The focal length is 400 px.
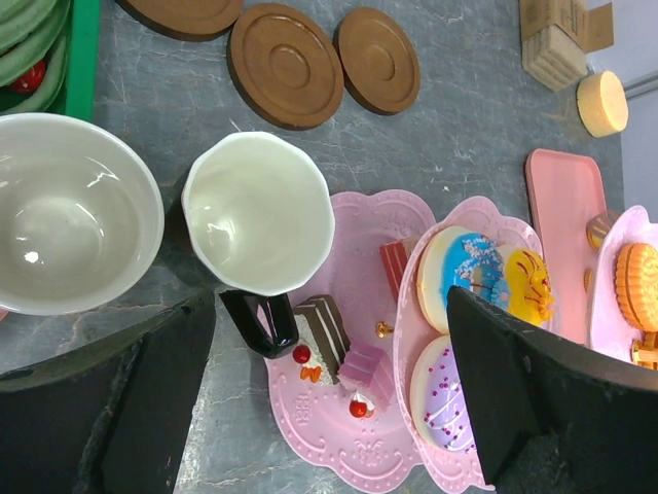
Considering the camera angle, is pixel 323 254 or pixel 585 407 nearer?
pixel 585 407

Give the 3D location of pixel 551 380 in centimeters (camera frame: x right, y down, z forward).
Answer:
(4.2, 2.6, 7.8)

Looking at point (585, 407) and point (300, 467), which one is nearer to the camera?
point (585, 407)

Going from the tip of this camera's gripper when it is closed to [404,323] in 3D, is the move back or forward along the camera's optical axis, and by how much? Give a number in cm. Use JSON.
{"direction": "forward", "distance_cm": 9.4}

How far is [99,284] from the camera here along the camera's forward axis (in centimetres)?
23.5

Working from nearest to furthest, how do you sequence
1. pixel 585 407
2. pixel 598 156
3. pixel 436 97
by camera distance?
pixel 585 407 → pixel 436 97 → pixel 598 156

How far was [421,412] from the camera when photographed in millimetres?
225

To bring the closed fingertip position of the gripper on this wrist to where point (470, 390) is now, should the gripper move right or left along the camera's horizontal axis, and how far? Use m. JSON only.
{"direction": "right", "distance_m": 0.044}

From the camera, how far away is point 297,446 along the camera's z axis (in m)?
0.294

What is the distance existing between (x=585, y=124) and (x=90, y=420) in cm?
81.9

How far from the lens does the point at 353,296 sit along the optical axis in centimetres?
36.1

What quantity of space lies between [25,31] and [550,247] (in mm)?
602

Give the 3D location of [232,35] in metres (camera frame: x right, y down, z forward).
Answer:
(-0.082, -0.170, 0.319)

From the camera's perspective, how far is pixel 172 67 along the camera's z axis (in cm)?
29.8

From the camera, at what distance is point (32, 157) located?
0.610 ft

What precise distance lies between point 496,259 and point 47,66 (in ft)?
0.970

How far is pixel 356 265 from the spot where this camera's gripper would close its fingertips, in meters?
0.219

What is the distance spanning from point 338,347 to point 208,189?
154mm

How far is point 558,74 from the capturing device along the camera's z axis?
1.968 feet

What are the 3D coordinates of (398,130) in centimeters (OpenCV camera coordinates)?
(6.7, -12.5, 42.7)

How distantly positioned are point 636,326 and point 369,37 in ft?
1.131

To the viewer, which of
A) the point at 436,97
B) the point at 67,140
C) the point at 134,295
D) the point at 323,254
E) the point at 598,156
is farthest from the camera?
the point at 598,156

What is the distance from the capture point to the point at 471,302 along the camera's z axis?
126 mm

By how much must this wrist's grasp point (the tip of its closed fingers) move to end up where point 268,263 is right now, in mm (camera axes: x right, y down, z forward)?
(-37, -10, 90)

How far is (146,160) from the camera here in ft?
0.920

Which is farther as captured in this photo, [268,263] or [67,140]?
[268,263]

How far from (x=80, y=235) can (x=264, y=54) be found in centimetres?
20.3
